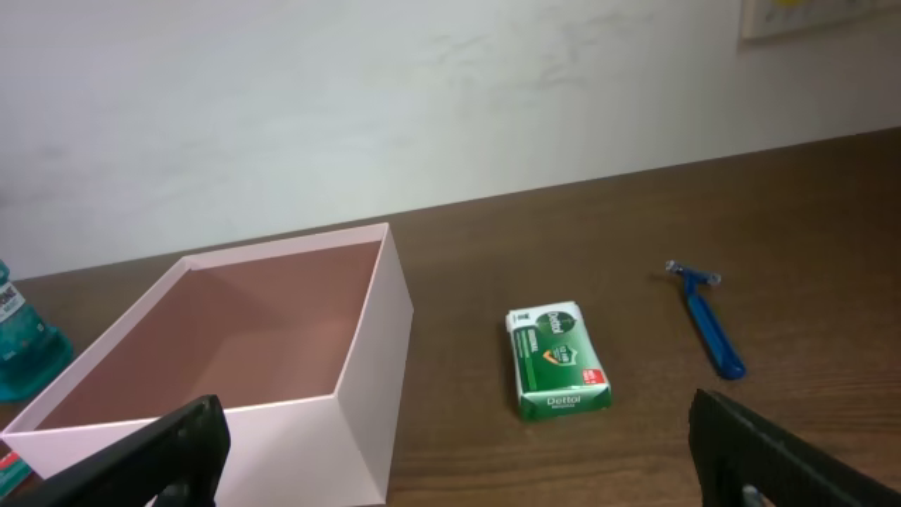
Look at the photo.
Suppose scene points in front of the lens get negative z values. Which object's z is the maximum of the two, the bottle seen at [35, 347] or the green Dettol soap bar? the green Dettol soap bar
If the aim is to nudge the bottle seen at [35, 347] so it ends up nearer the green Dettol soap bar, should the gripper contact the bottle seen at [35, 347] on its right or left side from the camera's perspective? left
Does nudging the green Dettol soap bar on its right side, as the camera sees it, move it closer or farther, relative to the bottle seen at [35, 347]? closer
Would an on-camera flash light the green Dettol soap bar more strongly than the bottle seen at [35, 347]? yes
